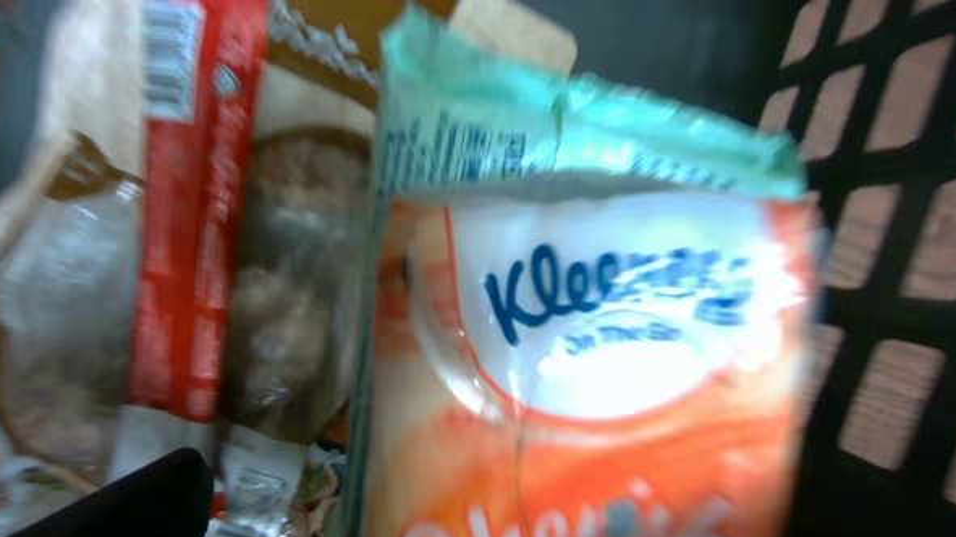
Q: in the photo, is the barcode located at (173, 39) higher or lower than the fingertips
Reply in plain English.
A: In the photo, the barcode located at (173, 39) appears higher than the fingertips.
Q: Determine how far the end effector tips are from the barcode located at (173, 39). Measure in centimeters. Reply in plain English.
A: Straight-line range from the fingertips to the barcode located at (173, 39): 14.4 cm.
